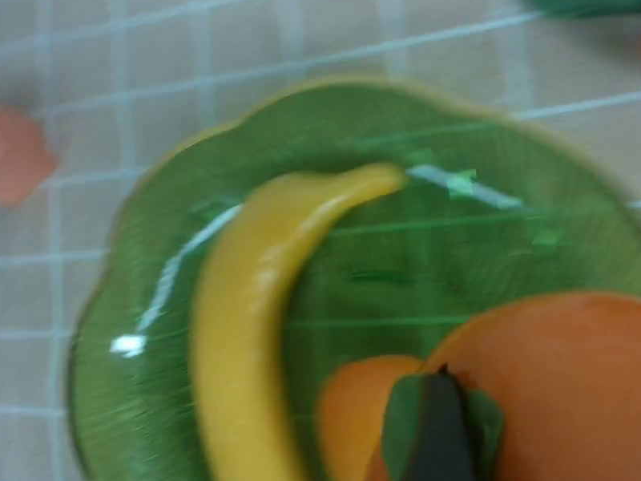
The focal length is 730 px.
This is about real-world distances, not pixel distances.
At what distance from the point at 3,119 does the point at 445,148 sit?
23.2 centimetres

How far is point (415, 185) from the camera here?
0.29 m

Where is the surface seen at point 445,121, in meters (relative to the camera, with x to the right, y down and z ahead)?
(0.046, -0.044, 0.267)

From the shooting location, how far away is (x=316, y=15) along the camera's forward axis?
0.34 metres

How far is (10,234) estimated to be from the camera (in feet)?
1.33

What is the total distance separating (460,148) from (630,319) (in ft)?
0.57

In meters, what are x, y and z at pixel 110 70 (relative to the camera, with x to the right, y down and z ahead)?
(-0.110, -0.089, 0.389)

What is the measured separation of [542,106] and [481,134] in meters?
0.04

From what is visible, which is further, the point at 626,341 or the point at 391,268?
the point at 391,268

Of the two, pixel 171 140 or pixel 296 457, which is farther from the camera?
pixel 171 140

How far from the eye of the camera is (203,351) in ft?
0.89

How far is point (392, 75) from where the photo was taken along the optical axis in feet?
1.03

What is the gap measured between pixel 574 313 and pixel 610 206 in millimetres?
147

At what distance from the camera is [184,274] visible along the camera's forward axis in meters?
0.32

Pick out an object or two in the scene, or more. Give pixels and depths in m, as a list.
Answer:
- persimmon [616,415]: 0.093 m

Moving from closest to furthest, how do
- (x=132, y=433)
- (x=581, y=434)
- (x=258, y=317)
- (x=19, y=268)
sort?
(x=581, y=434), (x=258, y=317), (x=132, y=433), (x=19, y=268)

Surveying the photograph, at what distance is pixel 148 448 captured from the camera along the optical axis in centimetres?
31.8

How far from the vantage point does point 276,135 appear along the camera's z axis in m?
0.30
